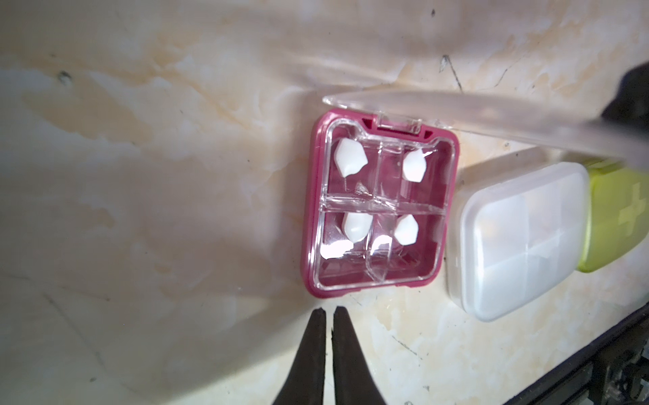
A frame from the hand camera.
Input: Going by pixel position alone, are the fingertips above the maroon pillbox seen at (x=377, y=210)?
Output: No.
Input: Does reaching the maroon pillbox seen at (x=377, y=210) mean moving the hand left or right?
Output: Right.
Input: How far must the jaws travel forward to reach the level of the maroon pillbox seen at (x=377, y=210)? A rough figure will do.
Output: 2 centimeters.
